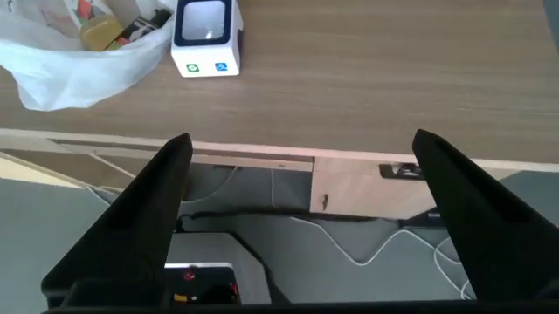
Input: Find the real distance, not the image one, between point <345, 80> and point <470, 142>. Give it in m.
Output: 0.196 m
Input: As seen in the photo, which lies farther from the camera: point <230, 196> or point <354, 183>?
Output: Point <230, 196>
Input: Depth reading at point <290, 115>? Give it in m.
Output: 0.427 m
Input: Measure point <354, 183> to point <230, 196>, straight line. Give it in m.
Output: 0.628 m
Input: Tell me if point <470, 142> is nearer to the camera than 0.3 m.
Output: No
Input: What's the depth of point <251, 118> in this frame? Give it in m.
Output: 0.430 m
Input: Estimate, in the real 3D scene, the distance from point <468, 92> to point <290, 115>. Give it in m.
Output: 0.267 m
